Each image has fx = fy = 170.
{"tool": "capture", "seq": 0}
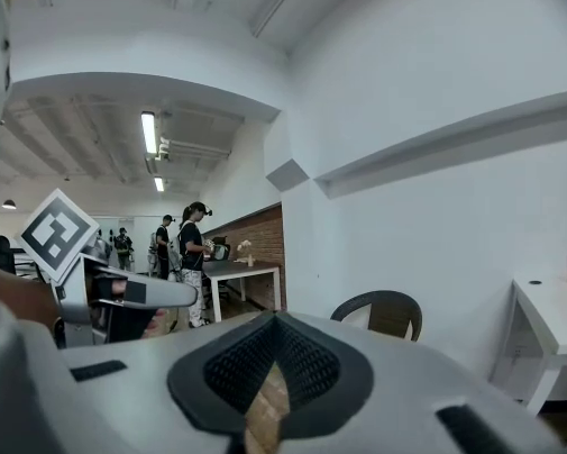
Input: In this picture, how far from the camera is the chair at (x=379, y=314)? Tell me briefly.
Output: 88.9 cm or so.
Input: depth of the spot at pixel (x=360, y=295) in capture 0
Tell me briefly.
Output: Depth: 103.6 cm.
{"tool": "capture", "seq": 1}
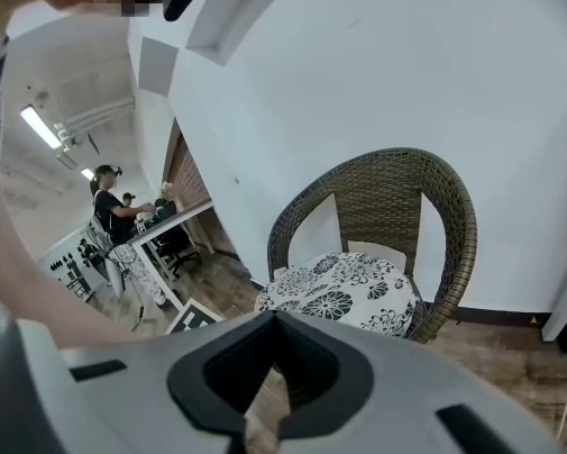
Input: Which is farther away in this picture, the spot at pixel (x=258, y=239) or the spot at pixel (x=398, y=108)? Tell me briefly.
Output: The spot at pixel (x=258, y=239) is the farther one.
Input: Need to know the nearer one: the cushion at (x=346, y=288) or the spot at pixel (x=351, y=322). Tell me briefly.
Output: Going with the spot at pixel (x=351, y=322).
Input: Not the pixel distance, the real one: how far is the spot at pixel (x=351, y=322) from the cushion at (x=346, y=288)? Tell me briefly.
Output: approx 10.0 cm
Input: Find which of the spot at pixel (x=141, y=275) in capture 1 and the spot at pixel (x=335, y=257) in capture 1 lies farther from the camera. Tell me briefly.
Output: The spot at pixel (x=141, y=275) in capture 1, I'd say.
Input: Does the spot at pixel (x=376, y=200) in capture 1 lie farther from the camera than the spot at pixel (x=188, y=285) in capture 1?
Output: Nope.
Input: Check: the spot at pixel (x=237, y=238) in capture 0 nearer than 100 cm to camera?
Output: Nope.
